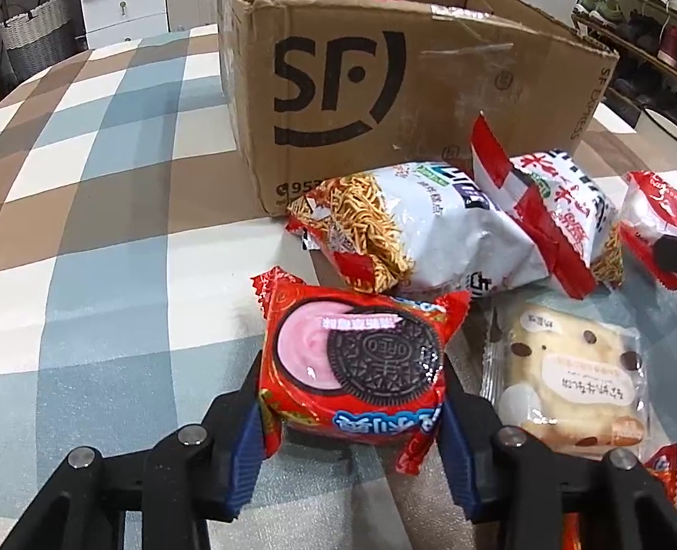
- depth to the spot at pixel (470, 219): 6.1 in
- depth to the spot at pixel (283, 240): 9.1 in
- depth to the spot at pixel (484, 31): 6.4 in
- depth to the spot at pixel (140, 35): 60.7 in
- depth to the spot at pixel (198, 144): 11.5 in
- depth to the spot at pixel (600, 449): 5.5 in
